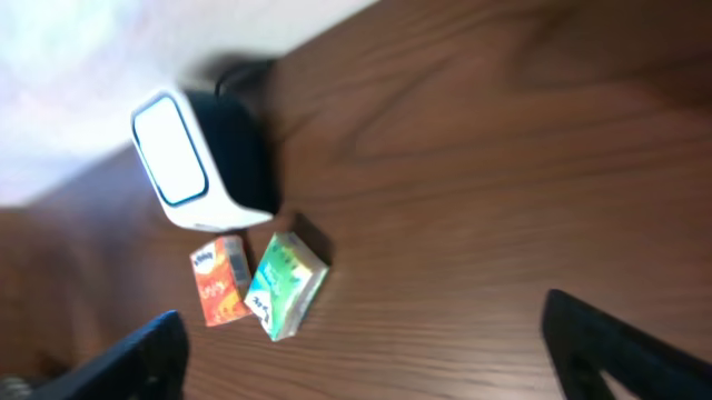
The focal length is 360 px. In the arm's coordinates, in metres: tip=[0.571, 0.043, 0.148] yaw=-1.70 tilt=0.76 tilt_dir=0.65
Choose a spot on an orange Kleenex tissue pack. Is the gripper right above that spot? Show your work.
Orange Kleenex tissue pack: pixel (220, 271)
Spot straight below the gripper: (492, 273)
Gap right in the picture ≈ -0.235 m
Gap up in the picture ≈ -0.013 m
Picture right, in the arm's axes = (cos(yaw), sin(yaw)) = (cos(-1.70), sin(-1.70)) = (-0.129, -0.992)
Picture up, in the arm's axes = (-sin(yaw), cos(yaw)) = (0.992, -0.129)
Move = gap right × picture right + gap up × picture up = -0.235 × (-0.129, -0.992) + (-0.013) × (0.992, -0.129) = (0.017, 0.235) m
Goal = tip + move = (0.571, 0.043) + (0.017, 0.235) = (0.588, 0.278) m
Length of the move = √(0.017² + 0.235²) = 0.236 m
Lined up (within 0.02 m)? 0.236 ≥ 0.02, so no
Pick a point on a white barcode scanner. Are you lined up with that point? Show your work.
White barcode scanner: pixel (198, 142)
Spot straight below the gripper: (492, 273)
Gap right in the picture ≈ -0.197 m
Gap up in the picture ≈ 0.091 m
Picture right, in the arm's axes = (cos(yaw), sin(yaw)) = (cos(-1.70), sin(-1.70)) = (-0.129, -0.992)
Picture up, in the arm's axes = (-sin(yaw), cos(yaw)) = (0.992, -0.129)
Move = gap right × picture right + gap up × picture up = -0.197 × (-0.129, -0.992) + 0.091 × (0.992, -0.129) = (0.116, 0.184) m
Goal = tip + move = (0.571, 0.043) + (0.116, 0.184) = (0.687, 0.227) m
Length of the move = √(0.116² + 0.184²) = 0.218 m
Lined up (within 0.02 m)? 0.218 ≥ 0.02, so no
